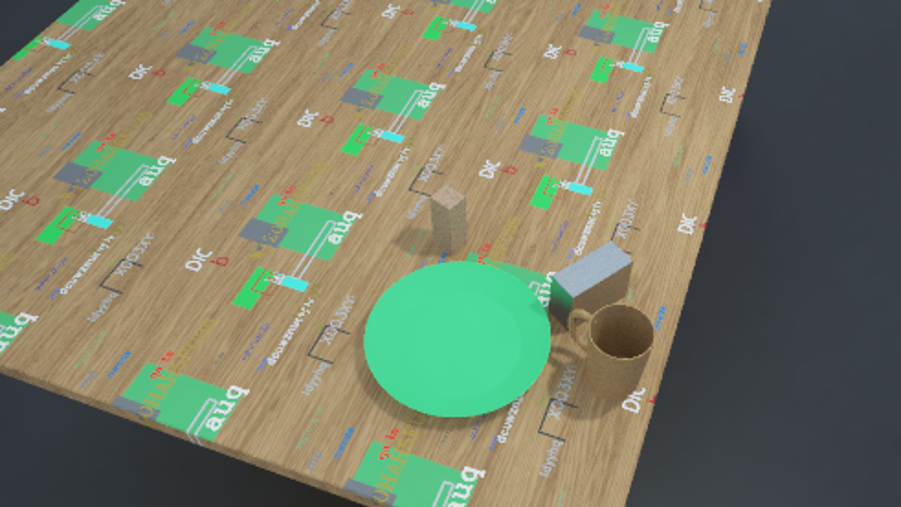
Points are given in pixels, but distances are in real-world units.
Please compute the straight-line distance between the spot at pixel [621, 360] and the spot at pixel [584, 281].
0.135 m.
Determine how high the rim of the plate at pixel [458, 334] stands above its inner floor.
0.019 m.
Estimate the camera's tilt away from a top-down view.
39°.
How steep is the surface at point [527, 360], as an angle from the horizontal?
27°.
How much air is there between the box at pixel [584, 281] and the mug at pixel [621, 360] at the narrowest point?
0.015 m.
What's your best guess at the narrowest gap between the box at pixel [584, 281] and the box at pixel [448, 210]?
0.157 m.
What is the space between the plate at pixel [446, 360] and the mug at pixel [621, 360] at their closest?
0.025 m.
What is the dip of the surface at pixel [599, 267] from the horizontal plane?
1°.
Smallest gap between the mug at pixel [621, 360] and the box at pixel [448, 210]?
0.205 m.
